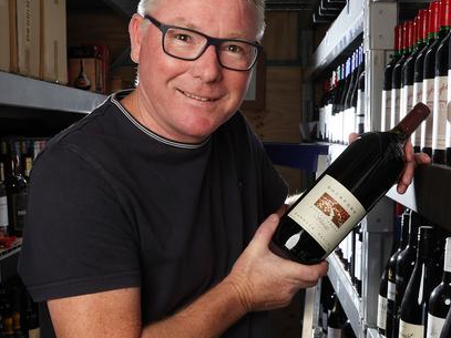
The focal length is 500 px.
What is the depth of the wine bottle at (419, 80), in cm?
109.9
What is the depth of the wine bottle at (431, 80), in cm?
104.2
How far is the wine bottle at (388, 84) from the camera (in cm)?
130.9
